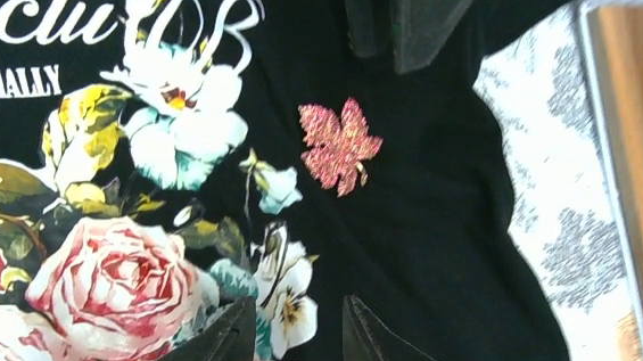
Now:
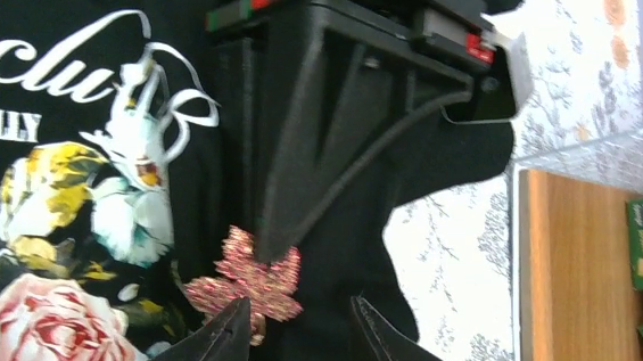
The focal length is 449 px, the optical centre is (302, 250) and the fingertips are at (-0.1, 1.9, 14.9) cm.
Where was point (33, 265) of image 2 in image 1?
[87, 209]
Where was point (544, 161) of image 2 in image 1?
out of view
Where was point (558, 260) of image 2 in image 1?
out of view
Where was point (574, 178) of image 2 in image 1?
out of view
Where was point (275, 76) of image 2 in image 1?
out of view
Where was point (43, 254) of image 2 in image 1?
[94, 197]
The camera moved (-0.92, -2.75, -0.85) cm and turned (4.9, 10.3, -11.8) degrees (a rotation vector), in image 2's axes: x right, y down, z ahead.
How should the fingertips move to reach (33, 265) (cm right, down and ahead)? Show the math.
In image 1: (87, 209)
Lens distortion: small
With the camera's turn undone = (87, 209) rotated by (-4.9, -10.3, 11.8) degrees = (-9, 189)
Parallax in y = 189 - 265 = -76 px
Pixels from centre = 189 - 250 = -61 px
Depth = (focal length * move down - pixels from centre * move ahead) / parallax = (449 * (-2.75) - (-61) * (-0.85)) / (-76) = (-1234.75 - 51.85) / (-76) = -1286.6 / (-76) = 16.9 cm
Right of the camera = (x - centre x) * depth / focal length = (33 - 302) * 16.9 / 449 = -10.1 cm
Down from the camera = (y - centre y) * depth / focal length = (265 - 250) * 16.9 / 449 = 0.6 cm
Offset = (right, down, depth) - fingertips = (-10.1, 0.6, 16.9) - (-0.1, 1.9, 14.9) = (-10.0, -1.3, 2.0) cm
Between the fingers? no
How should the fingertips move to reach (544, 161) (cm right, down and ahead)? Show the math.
In image 1: out of view, so can't triangulate
Depth by eye ≈ 30.2 cm
Right of the camera ≈ 16.5 cm
Down from the camera ≈ -6.1 cm
Offset = (right, down, depth) - fingertips = (16.5, -6.1, 30.2) - (-0.1, 1.9, 14.9) = (16.6, -8.0, 15.3) cm
Between the fingers? no
